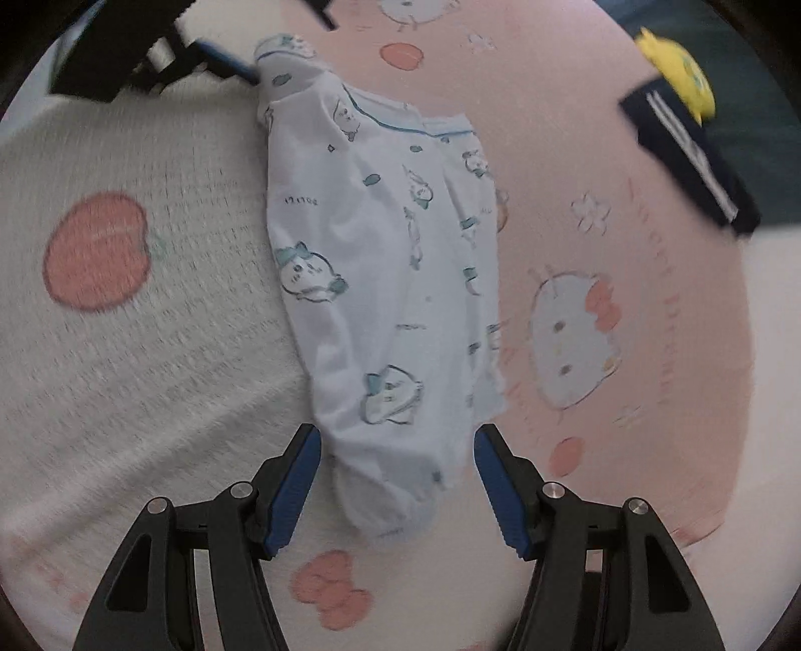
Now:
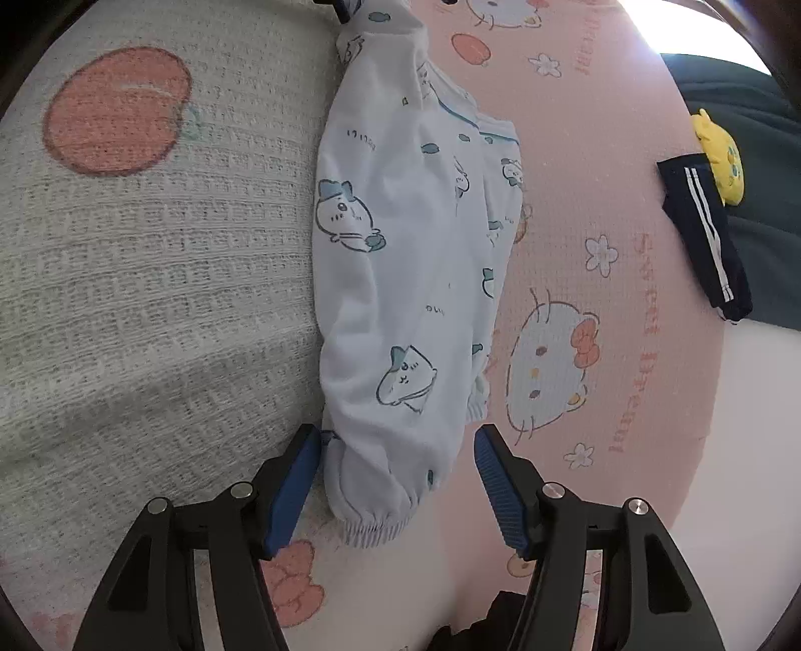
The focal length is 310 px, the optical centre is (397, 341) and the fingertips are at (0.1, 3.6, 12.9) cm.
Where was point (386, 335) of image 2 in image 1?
[362, 365]
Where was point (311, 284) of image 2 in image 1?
[294, 339]
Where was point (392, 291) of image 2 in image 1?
[360, 322]
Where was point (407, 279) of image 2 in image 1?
[370, 308]
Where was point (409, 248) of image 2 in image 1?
[370, 281]
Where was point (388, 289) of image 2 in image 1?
[357, 324]
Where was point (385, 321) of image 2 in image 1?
[359, 353]
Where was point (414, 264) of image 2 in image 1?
[372, 294]
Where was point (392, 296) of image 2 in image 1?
[361, 329]
